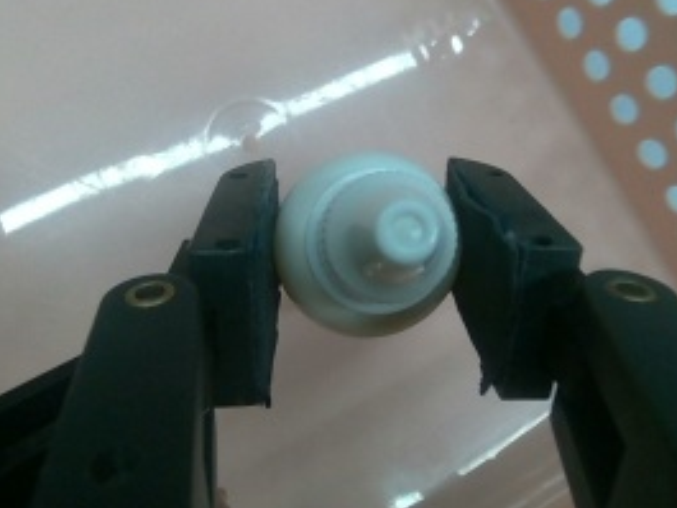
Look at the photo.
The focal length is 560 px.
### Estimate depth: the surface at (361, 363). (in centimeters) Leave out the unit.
15.8

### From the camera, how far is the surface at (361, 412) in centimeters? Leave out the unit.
15.6

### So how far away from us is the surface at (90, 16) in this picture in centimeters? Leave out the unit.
16.7

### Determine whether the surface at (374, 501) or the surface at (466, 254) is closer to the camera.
surface at (466, 254)

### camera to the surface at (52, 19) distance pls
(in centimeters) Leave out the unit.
16.6

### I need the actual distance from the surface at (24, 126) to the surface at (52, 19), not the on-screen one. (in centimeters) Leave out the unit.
3.5

